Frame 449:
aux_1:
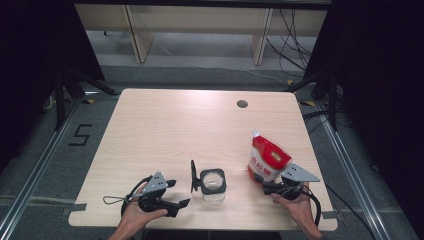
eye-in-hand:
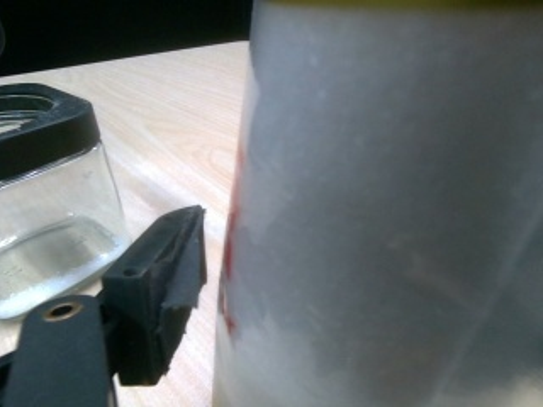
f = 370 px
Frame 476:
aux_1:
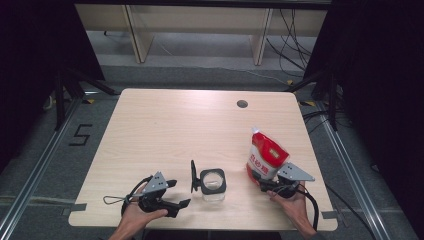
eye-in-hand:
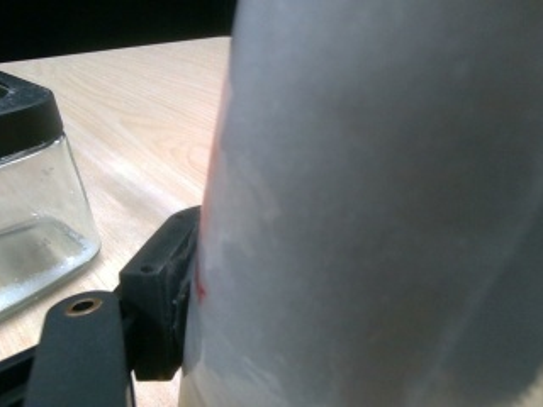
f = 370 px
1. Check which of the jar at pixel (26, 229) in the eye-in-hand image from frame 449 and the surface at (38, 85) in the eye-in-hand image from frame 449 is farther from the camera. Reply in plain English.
The surface at (38, 85) in the eye-in-hand image from frame 449, by depth.
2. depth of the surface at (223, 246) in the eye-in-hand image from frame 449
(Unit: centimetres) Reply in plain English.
It's roughly 21.1 centimetres from the lens.
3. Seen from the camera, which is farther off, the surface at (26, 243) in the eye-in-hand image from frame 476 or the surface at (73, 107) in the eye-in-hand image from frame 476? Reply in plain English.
The surface at (73, 107) in the eye-in-hand image from frame 476 is the farther one.
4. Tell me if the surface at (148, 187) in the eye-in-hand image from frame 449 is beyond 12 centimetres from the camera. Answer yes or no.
Yes.
